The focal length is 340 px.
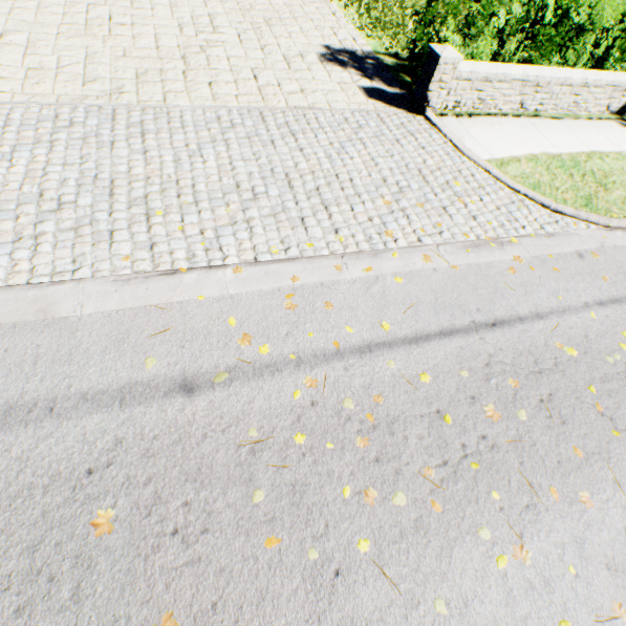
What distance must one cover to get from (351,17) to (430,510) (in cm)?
1094

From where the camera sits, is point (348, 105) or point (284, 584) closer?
point (284, 584)

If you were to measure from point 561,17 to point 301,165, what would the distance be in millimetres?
6013

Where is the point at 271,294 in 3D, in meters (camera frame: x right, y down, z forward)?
(-0.44, -0.20, 3.54)

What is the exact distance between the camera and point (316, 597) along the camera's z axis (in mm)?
2256

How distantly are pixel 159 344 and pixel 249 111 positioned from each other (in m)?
4.27

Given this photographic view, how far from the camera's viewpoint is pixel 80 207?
12.1 feet

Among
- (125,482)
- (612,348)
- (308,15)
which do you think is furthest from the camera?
(308,15)

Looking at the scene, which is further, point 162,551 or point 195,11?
point 195,11

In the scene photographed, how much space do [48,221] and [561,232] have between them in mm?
6643

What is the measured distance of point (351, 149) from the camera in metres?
5.24

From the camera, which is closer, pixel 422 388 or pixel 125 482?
pixel 125 482

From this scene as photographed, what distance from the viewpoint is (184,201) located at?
3.98m

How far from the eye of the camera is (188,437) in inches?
105

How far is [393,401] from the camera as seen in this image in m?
3.11

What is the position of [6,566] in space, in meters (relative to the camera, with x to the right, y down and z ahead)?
(-1.92, 1.59, 2.10)

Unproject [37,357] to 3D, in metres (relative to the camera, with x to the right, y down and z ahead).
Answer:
(-2.30, 0.37, 2.81)

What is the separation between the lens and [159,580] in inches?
85.8

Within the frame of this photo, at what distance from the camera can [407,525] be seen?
101 inches

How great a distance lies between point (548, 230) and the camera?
498cm

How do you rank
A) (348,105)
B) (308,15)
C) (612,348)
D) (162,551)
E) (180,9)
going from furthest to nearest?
(308,15), (180,9), (348,105), (612,348), (162,551)

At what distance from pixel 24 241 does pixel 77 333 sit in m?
1.25

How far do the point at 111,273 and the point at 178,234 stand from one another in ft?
2.62
